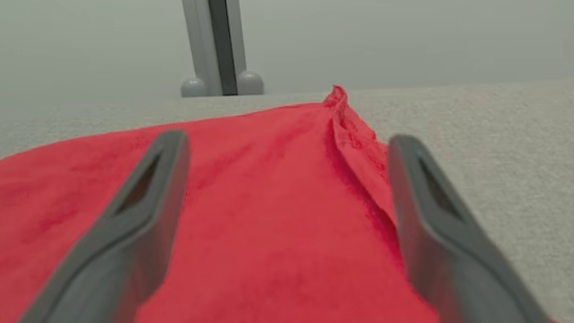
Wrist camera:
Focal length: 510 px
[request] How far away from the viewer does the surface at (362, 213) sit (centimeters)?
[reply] 26.5
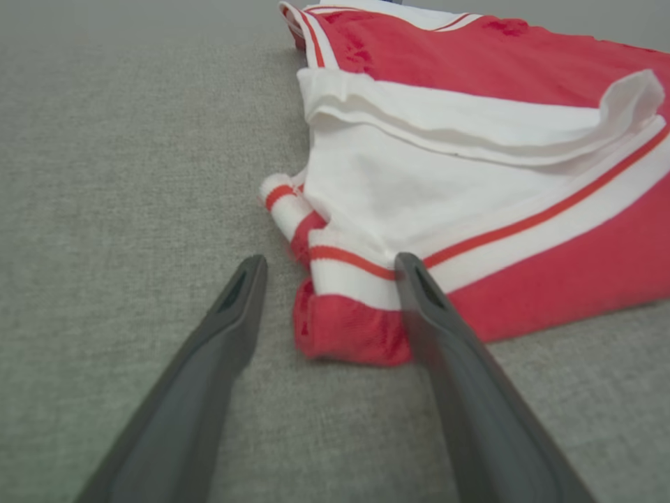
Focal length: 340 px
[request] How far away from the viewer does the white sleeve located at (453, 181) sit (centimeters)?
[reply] 12.4
